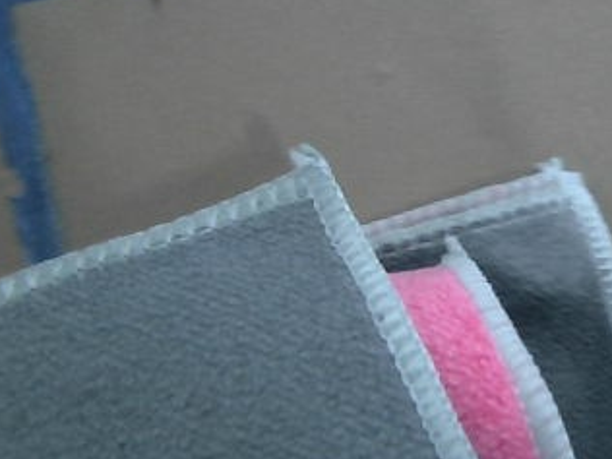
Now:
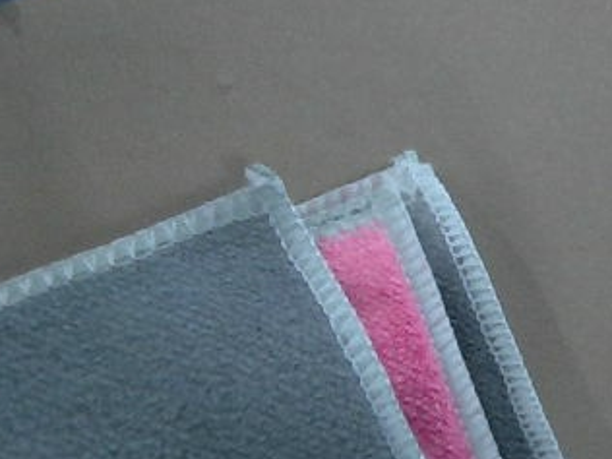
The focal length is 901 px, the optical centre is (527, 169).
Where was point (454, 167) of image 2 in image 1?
[602, 178]
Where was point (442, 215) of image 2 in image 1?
[589, 226]
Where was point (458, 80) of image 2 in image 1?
[611, 93]
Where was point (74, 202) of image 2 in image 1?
[231, 173]
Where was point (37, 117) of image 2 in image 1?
[201, 85]
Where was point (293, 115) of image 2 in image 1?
[450, 110]
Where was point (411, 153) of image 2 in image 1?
[558, 161]
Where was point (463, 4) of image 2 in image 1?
out of view
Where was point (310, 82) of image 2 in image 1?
[469, 79]
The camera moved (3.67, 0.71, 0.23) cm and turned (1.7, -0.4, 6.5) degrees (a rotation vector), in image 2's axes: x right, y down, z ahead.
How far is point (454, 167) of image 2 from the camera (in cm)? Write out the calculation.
Same point in image 1: (602, 178)
Lens distortion: small
Corrected for the turn = (602, 178) rotated by (-1.7, 0.4, -6.5) degrees = (610, 196)
Shift in x = 610 - 454 = 156 px
Pixels from centre = 610 - 527 = 83 px
Depth = (focal length * move right - pixels from centre * move ahead) / shift = (901 * 3.67 - 83 * 0.23) / 156 = (3306.67 - 19.09) / 156 = 3287.58 / 156 = 21.1 cm
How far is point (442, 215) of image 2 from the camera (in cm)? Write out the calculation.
Same point in image 1: (589, 226)
Lens distortion: small
Corrected for the turn = (589, 226) rotated by (-1.7, 0.4, -6.5) degrees = (603, 245)
Shift in x = 603 - 442 = 161 px
Pixels from centre = 603 - 527 = 76 px
Depth = (focal length * move right - pixels from centre * move ahead) / shift = (901 * 3.67 - 76 * 0.23) / 161 = (3306.67 - 17.48) / 161 = 3289.19 / 161 = 20.4 cm
